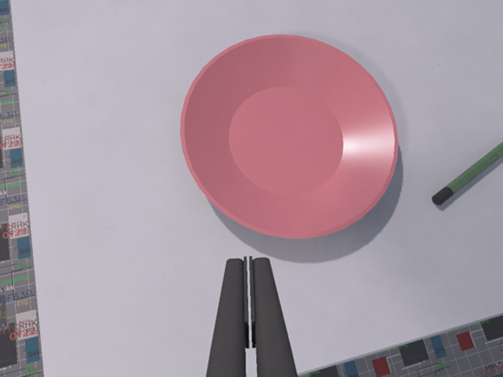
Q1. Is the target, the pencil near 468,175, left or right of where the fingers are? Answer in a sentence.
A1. In the photo, the pencil near 468,175 is found to the right of the gripper.

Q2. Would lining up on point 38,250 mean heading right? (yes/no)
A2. no

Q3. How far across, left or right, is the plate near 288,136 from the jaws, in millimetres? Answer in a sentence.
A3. For the fingers to line up with the plate near 288,136, the hand should shift 36 mm right.

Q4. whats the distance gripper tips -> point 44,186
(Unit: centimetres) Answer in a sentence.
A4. The distance separating point 44,186 from the fingertips is 19.5 cm.

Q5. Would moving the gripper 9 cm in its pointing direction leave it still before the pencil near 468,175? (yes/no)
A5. yes

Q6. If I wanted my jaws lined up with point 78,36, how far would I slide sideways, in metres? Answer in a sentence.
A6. The lateral move that lines the hand up with point 78,36 is 0.135 m left.

